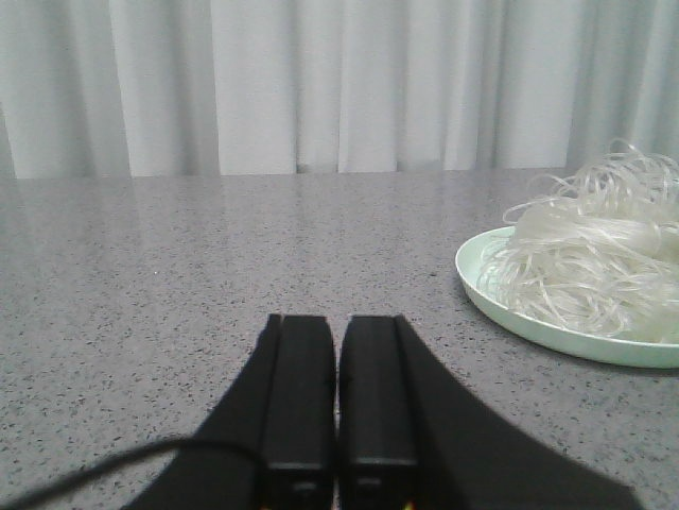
Out of the spot at pixel x=277, y=447 and the spot at pixel x=97, y=171, which is closer in?
(A) the spot at pixel x=97, y=171
(B) the spot at pixel x=277, y=447
Answer:
(B)
Tell me the distance between the spot at pixel x=471, y=389 and the spot at pixel x=536, y=72.
(A) 55.7 cm
(B) 79.4 cm
Answer:
(A)
Give me the direct distance from the spot at pixel x=277, y=447 to the spot at pixel x=97, y=171.
(A) 49.7 cm
(B) 73.8 cm
(C) 33.5 cm
Answer:
(B)
depth from camera for the spot at pixel x=471, y=389
(A) 25.8 cm
(B) 15.4 cm
Answer:
(A)
